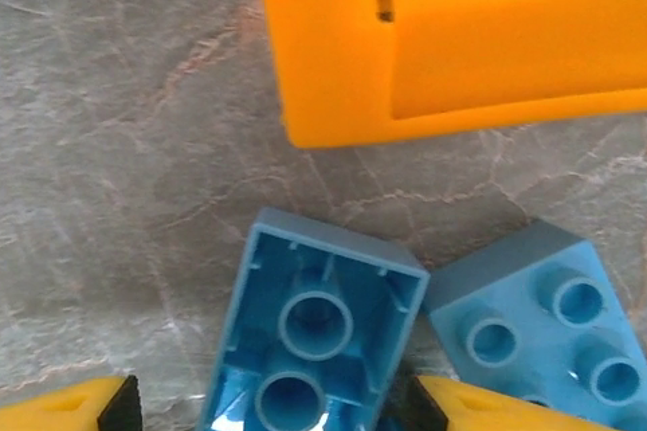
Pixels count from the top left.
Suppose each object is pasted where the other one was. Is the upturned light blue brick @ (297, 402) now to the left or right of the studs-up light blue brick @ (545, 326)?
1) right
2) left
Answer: 1) right
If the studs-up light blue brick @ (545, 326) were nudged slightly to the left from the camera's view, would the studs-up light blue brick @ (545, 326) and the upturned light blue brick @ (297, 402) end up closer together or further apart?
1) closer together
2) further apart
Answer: 1) closer together
